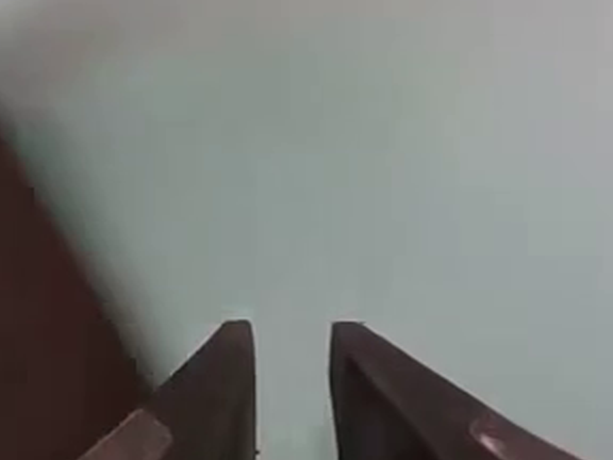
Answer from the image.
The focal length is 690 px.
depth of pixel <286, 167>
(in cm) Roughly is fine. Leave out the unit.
17
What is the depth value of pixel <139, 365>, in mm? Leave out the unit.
150
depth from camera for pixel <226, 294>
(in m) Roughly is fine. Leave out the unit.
0.16
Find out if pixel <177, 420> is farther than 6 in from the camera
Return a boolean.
false
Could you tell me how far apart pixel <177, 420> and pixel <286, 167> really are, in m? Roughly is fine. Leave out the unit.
0.11
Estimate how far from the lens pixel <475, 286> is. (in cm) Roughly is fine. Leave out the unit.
15
